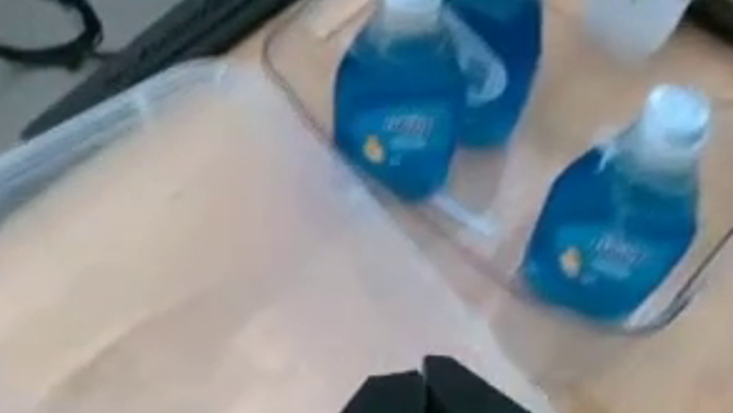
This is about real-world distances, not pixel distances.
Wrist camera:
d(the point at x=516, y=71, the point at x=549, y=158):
8cm
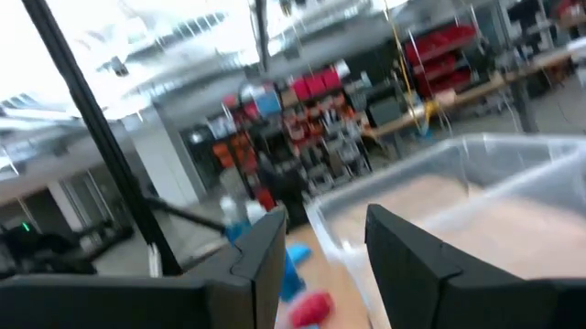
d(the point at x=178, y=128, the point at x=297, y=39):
241cm
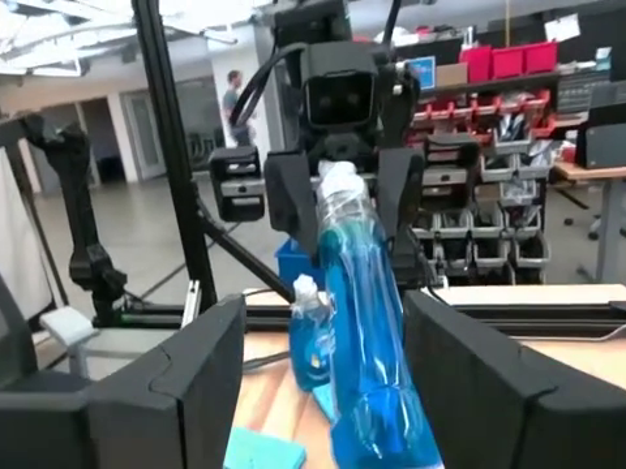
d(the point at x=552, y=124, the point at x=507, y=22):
285cm
